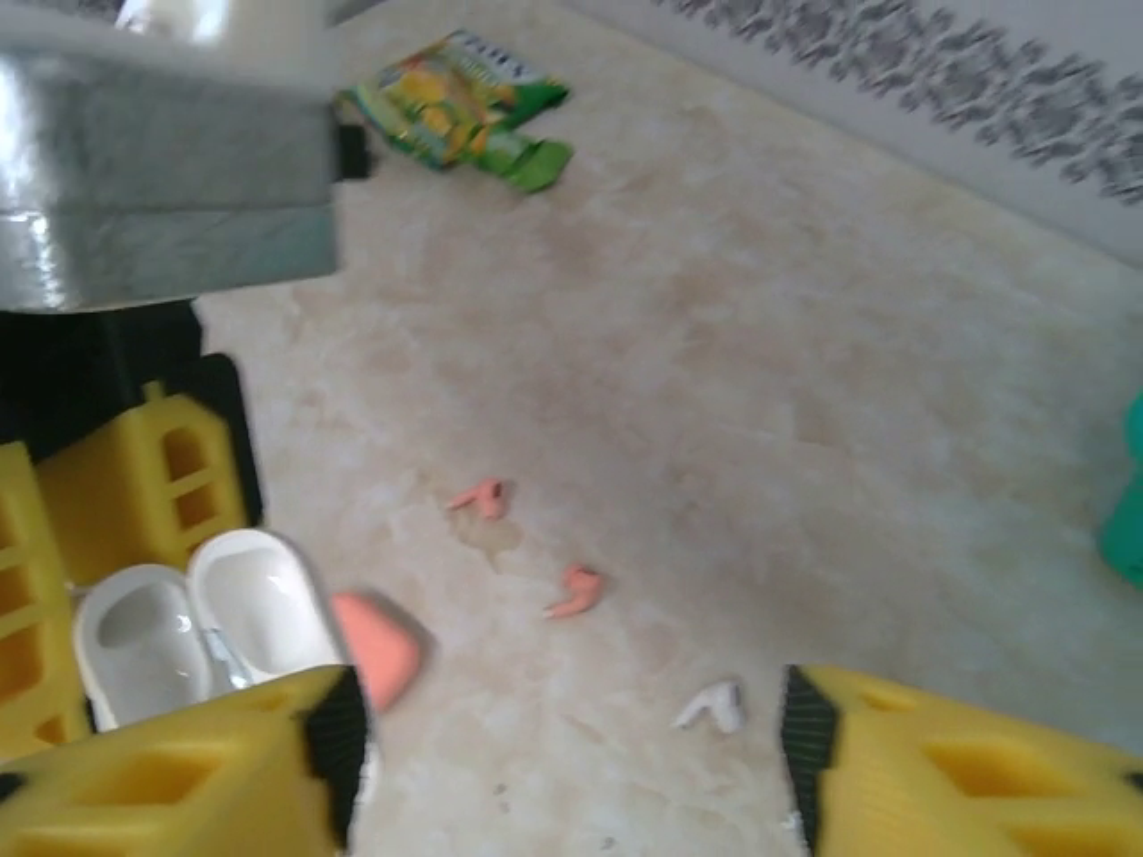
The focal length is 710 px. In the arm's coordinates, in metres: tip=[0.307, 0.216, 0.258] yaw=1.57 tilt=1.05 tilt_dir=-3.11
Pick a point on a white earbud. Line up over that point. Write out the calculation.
White earbud: at (711, 707)
Where the gripper would land: (601, 848)
Error right in the image ≈ 0.052 m
Error up in the image ≈ 0.054 m
Image right, in the arm's axes = (cos(yaw), sin(yaw)) = (cos(1.57), sin(1.57)) = (0.001, 1.000)
Image up, in the arm's axes = (-sin(yaw), cos(yaw)) = (-1.000, 0.001)
Move = error right × image right + error up × image up = 0.052 × (0.001, 1.000) + 0.054 × (-1.000, 0.001) = (-0.054, 0.052) m
New position = tip + move = (0.307, 0.216) + (-0.054, 0.052) = (0.253, 0.268) m
Distance to move = √((-0.054)² + 0.052²) = 0.075 m
Lined up before the move (within 0.02 m)? 0.075 ≥ 0.02, so no
